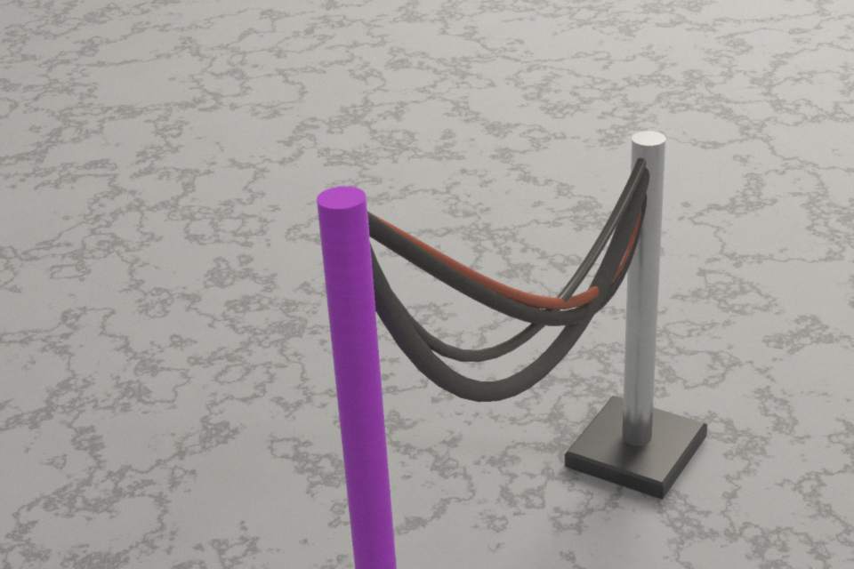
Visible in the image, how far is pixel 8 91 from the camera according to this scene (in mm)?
1598

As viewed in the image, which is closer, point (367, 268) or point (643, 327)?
point (367, 268)

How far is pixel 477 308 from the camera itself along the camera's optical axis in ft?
3.70

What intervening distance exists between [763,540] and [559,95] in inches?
29.39

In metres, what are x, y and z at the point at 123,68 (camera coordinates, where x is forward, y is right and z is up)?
(1.645, -0.375, 0.267)

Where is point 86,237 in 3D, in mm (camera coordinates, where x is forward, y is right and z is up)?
(1269, -324, 44)

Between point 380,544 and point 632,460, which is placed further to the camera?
point 632,460

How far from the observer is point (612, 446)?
933 millimetres

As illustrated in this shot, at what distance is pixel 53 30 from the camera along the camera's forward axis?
1.77 meters

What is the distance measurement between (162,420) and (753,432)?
439 millimetres

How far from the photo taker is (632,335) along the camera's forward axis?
2.916 feet

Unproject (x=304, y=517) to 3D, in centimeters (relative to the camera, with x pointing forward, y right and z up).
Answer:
(90.8, -8.3, -15.9)

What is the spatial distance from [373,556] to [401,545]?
25.3 cm

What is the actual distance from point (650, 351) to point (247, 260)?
454mm

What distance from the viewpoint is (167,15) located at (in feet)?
5.92

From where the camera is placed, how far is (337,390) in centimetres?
58.7

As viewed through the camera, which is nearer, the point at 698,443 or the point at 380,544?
the point at 380,544

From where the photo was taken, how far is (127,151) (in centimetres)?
143.3

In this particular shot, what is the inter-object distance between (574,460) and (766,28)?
90.1 cm

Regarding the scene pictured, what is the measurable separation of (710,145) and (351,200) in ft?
2.96

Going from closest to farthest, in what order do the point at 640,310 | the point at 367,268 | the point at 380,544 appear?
the point at 367,268, the point at 380,544, the point at 640,310

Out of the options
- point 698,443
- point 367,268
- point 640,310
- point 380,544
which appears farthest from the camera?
point 698,443

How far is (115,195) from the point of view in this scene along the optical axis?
4.411 feet
